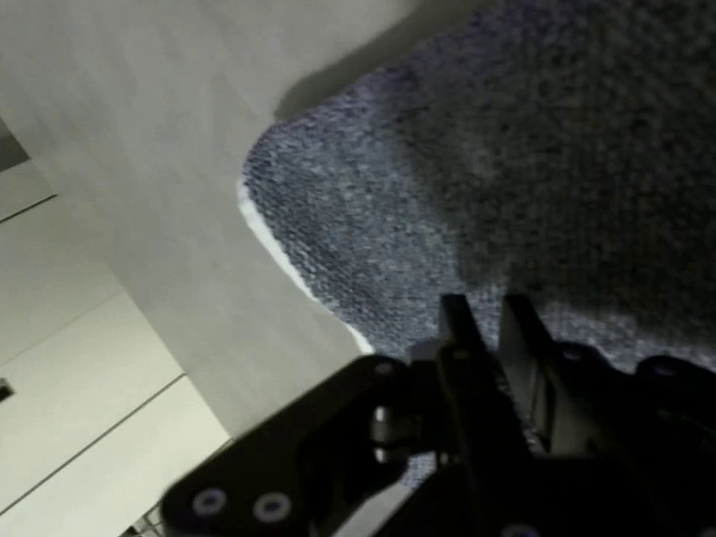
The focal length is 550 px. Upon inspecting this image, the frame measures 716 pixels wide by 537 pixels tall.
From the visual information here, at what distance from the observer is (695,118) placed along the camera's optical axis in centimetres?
10.9

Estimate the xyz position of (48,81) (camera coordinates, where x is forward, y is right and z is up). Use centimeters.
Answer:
(47.1, -25.6, 15.5)

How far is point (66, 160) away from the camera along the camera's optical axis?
1.845 ft

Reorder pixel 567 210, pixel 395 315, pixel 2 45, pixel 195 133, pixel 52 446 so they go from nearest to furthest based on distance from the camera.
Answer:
pixel 567 210 → pixel 395 315 → pixel 195 133 → pixel 2 45 → pixel 52 446

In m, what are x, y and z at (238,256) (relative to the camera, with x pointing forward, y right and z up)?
(0.397, -0.085, 0.009)

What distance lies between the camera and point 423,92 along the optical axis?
0.499 feet

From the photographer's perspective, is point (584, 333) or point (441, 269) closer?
point (584, 333)

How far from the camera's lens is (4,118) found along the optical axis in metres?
0.65

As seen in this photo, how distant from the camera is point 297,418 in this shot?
4.08 inches

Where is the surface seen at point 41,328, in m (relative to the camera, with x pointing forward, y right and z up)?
(1.789, -0.997, -0.190)

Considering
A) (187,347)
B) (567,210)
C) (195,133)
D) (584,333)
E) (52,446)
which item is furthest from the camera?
(52,446)

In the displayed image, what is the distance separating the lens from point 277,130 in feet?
0.66

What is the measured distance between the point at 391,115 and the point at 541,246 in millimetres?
59

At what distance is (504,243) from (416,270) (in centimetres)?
4.2

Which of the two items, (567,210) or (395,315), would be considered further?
(395,315)

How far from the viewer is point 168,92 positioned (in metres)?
0.33

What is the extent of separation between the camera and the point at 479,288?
0.18 metres

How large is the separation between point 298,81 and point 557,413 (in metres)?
0.18

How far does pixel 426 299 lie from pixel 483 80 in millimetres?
88

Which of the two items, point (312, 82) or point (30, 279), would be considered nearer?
point (312, 82)

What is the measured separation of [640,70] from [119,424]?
1.99m

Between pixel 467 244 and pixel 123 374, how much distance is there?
1903 millimetres

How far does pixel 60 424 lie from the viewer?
69.26 inches
